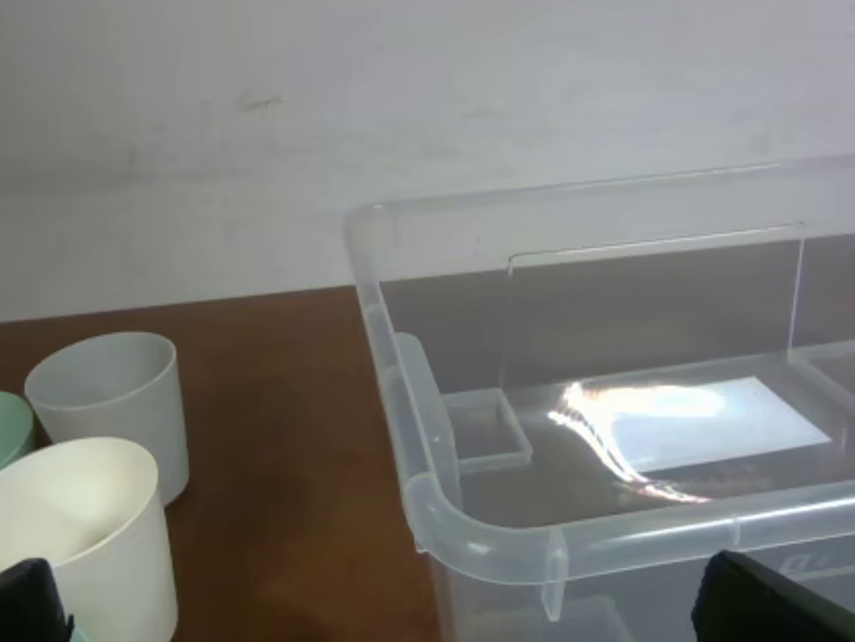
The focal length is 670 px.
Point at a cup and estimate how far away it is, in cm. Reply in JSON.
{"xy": [132, 396], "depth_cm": 32.5}
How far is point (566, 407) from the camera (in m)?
0.423
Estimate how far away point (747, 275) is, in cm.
42.4
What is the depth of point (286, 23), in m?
0.512
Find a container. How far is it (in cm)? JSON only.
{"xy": [702, 372], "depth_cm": 44.7}
